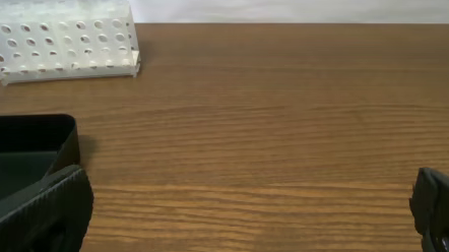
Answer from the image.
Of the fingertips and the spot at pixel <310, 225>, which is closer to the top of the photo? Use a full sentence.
The fingertips are nearer the top of the photo than the spot at pixel <310, 225>.
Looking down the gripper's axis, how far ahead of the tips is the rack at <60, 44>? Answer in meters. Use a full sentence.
The gripper's remaining advance to be level with the rack at <60, 44> is 0.334 meters.
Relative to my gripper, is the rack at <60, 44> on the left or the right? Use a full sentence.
From the hand's current position, the rack at <60, 44> is to the left.
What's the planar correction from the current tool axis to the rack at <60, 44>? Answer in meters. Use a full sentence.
The gripper should go 0.258 meters to the left and 0.086 meters down.
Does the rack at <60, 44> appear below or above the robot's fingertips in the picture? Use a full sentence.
In the picture, the rack at <60, 44> is above the robot's fingertips.
